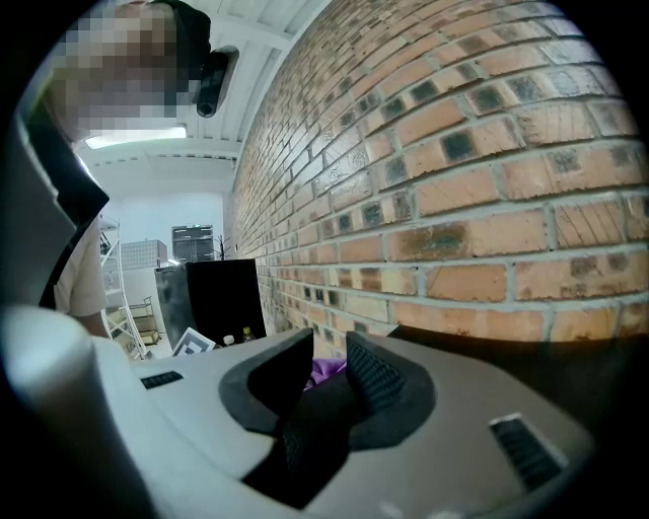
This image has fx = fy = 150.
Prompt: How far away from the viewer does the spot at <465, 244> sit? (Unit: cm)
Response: 15.9 cm

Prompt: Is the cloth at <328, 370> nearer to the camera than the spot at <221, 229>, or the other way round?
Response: the cloth at <328, 370>

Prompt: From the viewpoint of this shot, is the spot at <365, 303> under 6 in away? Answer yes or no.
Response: no

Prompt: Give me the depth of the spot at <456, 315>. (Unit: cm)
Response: 17.1 cm

